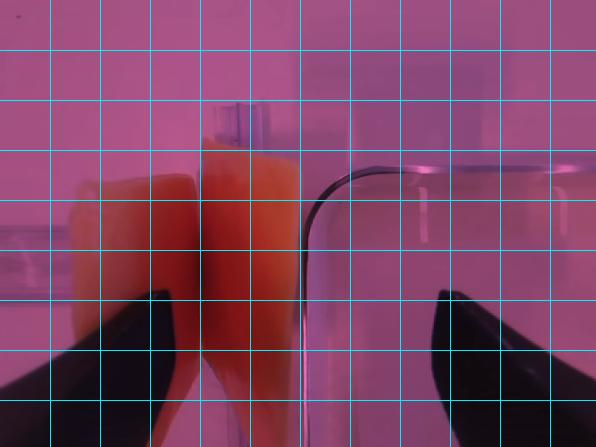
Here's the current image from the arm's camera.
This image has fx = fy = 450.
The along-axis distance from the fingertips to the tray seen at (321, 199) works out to 76 mm.
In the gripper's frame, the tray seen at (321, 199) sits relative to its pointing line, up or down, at 2 mm up.
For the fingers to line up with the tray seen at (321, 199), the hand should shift 9 mm to the right.
